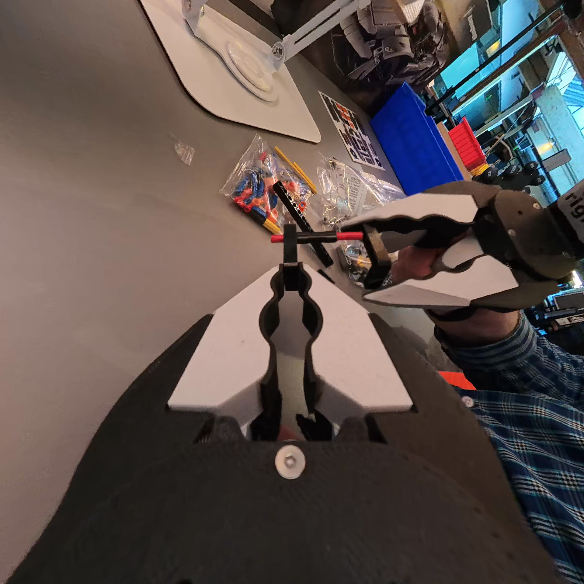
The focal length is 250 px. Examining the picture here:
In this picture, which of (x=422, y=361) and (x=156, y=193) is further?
(x=156, y=193)

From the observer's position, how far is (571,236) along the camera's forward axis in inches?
6.83

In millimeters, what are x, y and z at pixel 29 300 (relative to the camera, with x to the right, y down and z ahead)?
(-119, 4, 111)

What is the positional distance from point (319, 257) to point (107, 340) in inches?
7.90

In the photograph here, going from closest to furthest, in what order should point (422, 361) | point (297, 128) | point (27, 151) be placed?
1. point (422, 361)
2. point (27, 151)
3. point (297, 128)

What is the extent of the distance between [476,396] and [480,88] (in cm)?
691.8

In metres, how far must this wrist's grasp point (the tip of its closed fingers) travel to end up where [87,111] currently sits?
0.17

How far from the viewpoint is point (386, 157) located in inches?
24.22

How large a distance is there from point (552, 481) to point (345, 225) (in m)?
0.24

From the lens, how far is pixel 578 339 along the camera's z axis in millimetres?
2246

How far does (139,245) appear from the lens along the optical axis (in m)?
0.15

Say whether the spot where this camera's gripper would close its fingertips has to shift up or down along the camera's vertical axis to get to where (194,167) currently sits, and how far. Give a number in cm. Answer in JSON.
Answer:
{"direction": "up", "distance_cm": 8.7}

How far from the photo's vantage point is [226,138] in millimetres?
240

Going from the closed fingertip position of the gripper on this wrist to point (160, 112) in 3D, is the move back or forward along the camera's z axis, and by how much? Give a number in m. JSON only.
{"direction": "forward", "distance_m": 0.045}

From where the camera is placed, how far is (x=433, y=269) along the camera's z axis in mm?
209

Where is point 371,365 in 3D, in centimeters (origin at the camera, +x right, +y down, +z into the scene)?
(2.4, 2.2, 7.4)

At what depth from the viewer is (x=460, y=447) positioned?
0.180 ft

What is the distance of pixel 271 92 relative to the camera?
1.037ft

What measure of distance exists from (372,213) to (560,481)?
0.784 feet

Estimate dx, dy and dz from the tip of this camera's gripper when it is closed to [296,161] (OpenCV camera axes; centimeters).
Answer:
(0.6, -15.1, 16.2)

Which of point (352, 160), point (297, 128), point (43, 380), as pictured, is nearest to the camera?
point (43, 380)

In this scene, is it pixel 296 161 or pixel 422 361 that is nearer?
pixel 422 361

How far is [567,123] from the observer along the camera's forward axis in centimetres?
459.9

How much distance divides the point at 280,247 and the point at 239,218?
0.05m

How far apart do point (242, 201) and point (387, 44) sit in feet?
1.80

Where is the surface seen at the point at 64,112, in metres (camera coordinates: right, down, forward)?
(-0.138, -0.108, 0.148)
